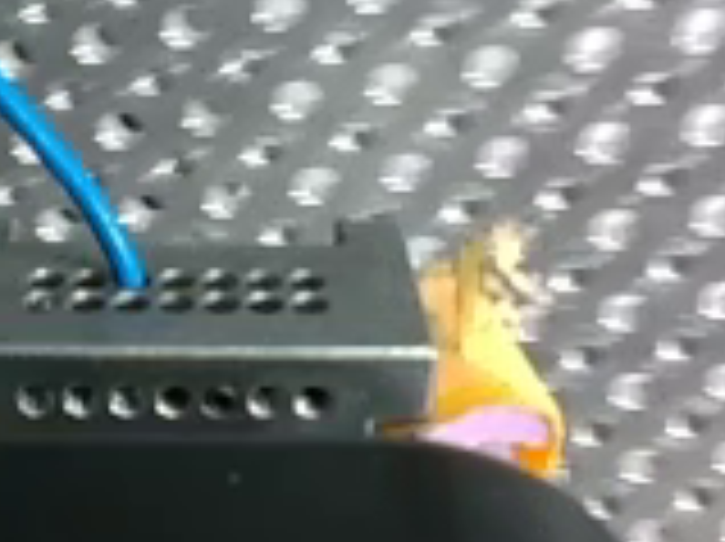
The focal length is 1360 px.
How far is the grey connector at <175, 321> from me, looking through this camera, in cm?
11 cm

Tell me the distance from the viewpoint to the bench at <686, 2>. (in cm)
28 cm

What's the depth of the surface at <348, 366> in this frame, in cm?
11 cm

